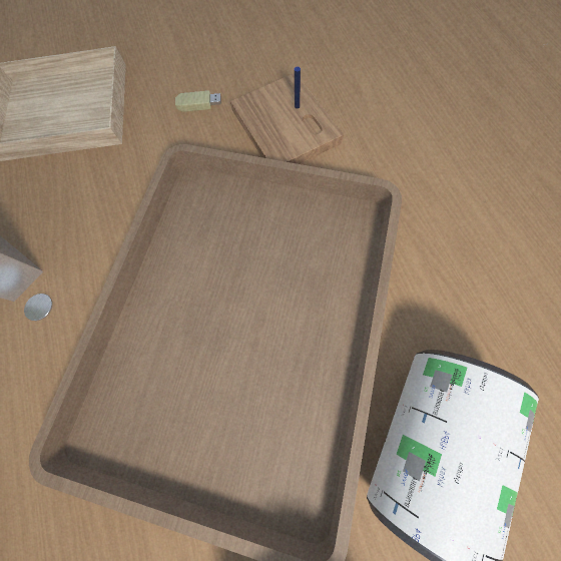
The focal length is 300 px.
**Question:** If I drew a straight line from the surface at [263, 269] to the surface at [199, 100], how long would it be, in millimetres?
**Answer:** ~218 mm.

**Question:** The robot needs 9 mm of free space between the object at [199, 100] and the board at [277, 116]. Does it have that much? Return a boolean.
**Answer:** True

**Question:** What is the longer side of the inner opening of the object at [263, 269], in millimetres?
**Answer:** ~280 mm.

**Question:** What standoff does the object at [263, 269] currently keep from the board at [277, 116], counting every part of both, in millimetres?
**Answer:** ~6 mm.

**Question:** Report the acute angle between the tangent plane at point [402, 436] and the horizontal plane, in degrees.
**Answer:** ~69°.

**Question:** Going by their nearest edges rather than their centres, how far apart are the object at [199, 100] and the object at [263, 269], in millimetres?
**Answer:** ~77 mm.

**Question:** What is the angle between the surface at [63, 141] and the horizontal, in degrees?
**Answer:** ~90°.

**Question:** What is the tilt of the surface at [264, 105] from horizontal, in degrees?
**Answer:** ~0°.

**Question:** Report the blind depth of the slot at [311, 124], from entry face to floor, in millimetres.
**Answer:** ~5 mm.

